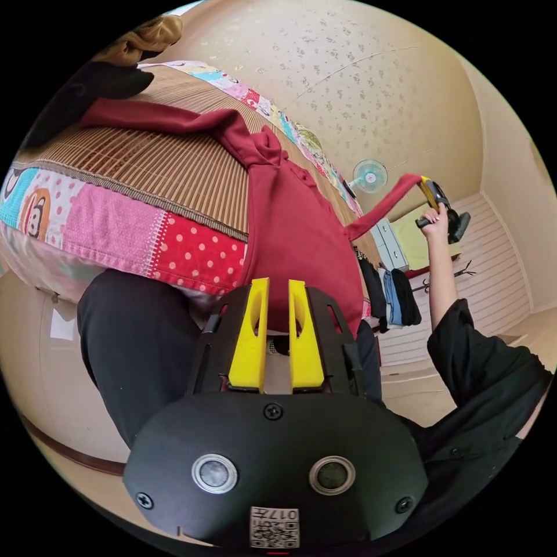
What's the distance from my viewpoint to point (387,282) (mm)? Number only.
909
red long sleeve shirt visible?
Yep.
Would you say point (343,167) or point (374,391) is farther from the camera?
point (343,167)
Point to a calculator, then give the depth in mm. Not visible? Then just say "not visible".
not visible
